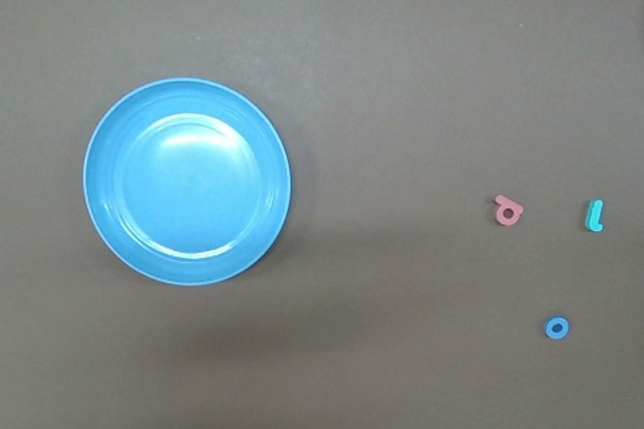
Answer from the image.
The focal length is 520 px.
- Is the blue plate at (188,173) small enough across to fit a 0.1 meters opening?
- No.
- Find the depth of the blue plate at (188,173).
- 20 inches.
